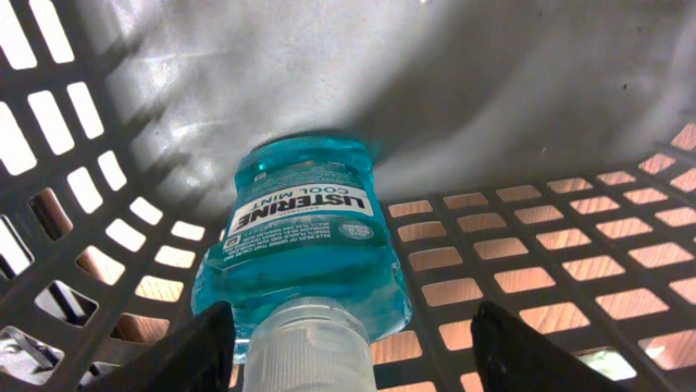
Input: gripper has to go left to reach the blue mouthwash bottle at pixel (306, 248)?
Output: Yes
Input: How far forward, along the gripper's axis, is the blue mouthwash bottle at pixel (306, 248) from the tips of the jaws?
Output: Around 0.8 inches
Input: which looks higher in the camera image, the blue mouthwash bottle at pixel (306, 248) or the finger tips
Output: The blue mouthwash bottle at pixel (306, 248)
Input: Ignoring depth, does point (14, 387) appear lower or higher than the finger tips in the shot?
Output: Lower
